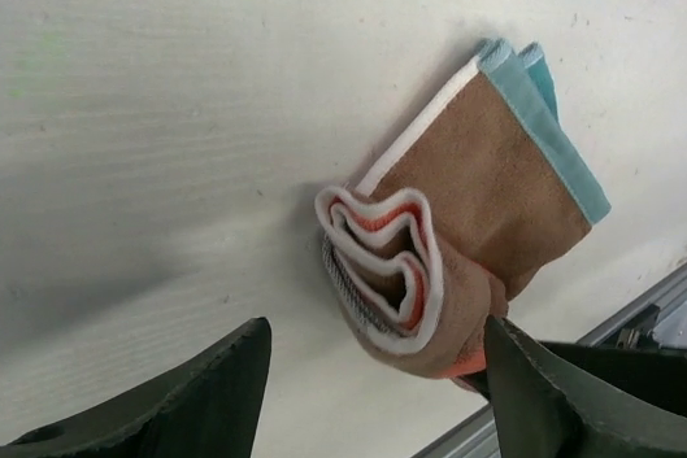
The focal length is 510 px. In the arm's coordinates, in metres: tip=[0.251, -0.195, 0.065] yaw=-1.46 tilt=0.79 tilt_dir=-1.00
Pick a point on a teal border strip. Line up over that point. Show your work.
Teal border strip: at (504, 69)
Where the gripper would land: (278, 247)
Gap right in the picture: about 0.103 m
Gap up in the picture: about 0.053 m
Picture right, in the arm's axes = (cos(yaw), sin(yaw)) = (cos(-1.46), sin(-1.46)) = (0.111, -0.994)
Picture up, in the arm's axes = (-sin(yaw), cos(yaw)) = (0.994, 0.111)
Move = gap right * picture right + gap up * picture up = 0.103 * (0.111, -0.994) + 0.053 * (0.994, 0.111) = (0.064, -0.096) m
Target = tip + move = (0.251, -0.195) + (0.064, -0.096) = (0.315, -0.291) m
Length of the move = sqrt(0.064^2 + (-0.096)^2) = 0.115 m
Lined up before the move (within 0.02 m)? 0.115 >= 0.02, so no
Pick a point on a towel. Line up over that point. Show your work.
Towel: at (483, 192)
Where the gripper would land: (278, 247)
Gap right in the picture: about 0.096 m
Gap up in the picture: about -0.001 m
Picture right, in the arm's axes = (cos(yaw), sin(yaw)) = (cos(-1.46), sin(-1.46)) = (0.111, -0.994)
Picture up, in the arm's axes = (-sin(yaw), cos(yaw)) = (0.994, 0.111)
Move = gap right * picture right + gap up * picture up = 0.096 * (0.111, -0.994) + (-0.001) * (0.994, 0.111) = (0.010, -0.096) m
Target = tip + move = (0.251, -0.195) + (0.010, -0.096) = (0.261, -0.291) m
Length of the move = sqrt(0.010^2 + (-0.096)^2) = 0.097 m
Lined up before the move (within 0.02 m)? 0.097 >= 0.02, so no
